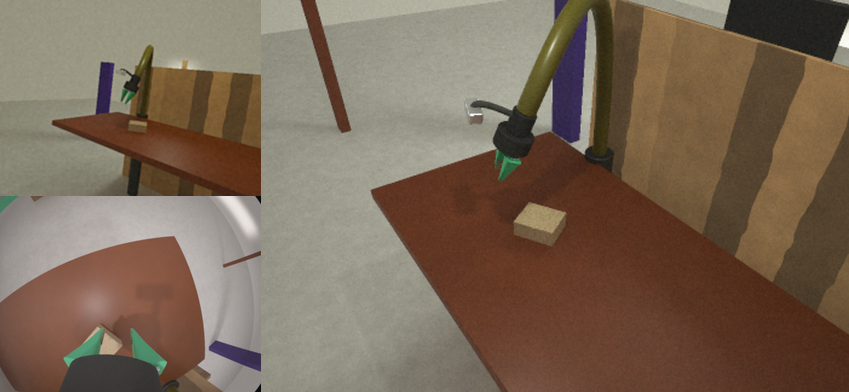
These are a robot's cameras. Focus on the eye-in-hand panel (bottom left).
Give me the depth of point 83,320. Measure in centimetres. In this image, the depth of point 83,320 is roughly 27.8 cm.
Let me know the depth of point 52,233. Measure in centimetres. The camera is separated from point 52,233 by 85.3 cm.
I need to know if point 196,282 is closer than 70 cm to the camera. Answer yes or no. No
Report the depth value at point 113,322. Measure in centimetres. Measured from the camera, point 113,322 is 29.3 cm away.
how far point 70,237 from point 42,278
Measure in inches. The distance from point 70,237 to point 42,278 is 37.0 in.
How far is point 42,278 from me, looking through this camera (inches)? Point 42,278 appears at a camera distance of 10.2 in.
